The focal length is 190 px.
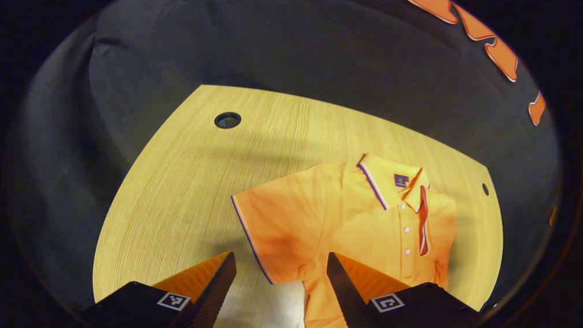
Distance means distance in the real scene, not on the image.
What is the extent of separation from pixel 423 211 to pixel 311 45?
0.436 meters

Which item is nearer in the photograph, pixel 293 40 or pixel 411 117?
pixel 293 40

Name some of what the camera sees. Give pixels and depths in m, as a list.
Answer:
- shirt [351, 219]: 0.264 m

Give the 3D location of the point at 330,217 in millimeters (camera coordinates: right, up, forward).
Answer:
(59, -90, 261)

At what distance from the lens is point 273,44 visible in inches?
12.20

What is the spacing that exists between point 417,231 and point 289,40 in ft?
1.589

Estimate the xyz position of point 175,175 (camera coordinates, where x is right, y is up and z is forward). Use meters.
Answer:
(-0.193, -0.018, 0.267)

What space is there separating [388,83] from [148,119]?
657 millimetres

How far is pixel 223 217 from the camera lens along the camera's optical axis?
238 millimetres

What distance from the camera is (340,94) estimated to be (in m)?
0.417

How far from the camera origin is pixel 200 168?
28.3 cm

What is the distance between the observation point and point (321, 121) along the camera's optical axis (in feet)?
1.339

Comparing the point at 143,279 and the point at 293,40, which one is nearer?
the point at 143,279

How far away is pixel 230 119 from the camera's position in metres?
0.367

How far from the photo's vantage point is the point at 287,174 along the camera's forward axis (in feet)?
0.996

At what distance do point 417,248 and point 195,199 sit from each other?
388 millimetres

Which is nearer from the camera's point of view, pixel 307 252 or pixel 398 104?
pixel 307 252

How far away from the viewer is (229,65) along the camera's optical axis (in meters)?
0.368
